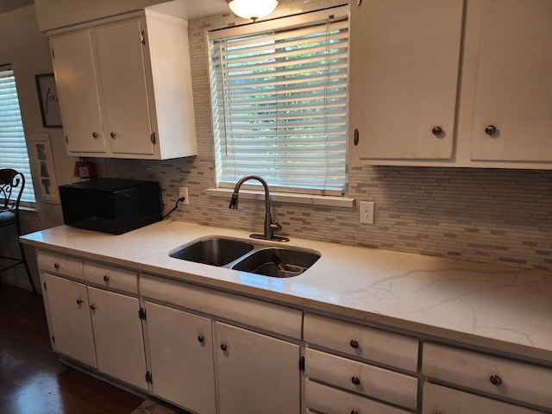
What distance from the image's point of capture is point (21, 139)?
11.0 ft

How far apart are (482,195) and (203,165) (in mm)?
1565

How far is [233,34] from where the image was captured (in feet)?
6.76

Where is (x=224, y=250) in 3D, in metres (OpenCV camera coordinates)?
(-0.30, 0.26, 2.21)

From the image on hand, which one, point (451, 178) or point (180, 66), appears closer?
point (451, 178)

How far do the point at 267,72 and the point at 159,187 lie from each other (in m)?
1.09

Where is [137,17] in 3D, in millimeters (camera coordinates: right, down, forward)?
(-738, -1010, 1985)

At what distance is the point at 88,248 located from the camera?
79.1 inches

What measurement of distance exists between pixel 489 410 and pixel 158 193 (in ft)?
6.99

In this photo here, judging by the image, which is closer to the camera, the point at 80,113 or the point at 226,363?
the point at 226,363

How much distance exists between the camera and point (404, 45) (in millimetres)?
1394

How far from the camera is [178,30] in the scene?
7.03 feet

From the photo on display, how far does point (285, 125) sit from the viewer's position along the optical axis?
6.81 feet

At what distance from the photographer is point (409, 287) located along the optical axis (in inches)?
57.2

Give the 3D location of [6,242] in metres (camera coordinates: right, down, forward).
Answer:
(-2.56, 0.34, 3.54)

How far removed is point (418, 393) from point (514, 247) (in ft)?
2.54

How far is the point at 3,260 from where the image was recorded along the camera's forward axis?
3605 millimetres

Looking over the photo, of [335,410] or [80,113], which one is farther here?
[80,113]

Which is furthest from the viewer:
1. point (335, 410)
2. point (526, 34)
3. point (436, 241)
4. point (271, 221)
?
point (271, 221)

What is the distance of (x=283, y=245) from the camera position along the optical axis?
1997 millimetres

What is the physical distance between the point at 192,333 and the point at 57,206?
2.09m

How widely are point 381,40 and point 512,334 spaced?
3.65ft

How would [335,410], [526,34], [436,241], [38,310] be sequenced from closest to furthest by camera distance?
[526,34] < [335,410] < [436,241] < [38,310]
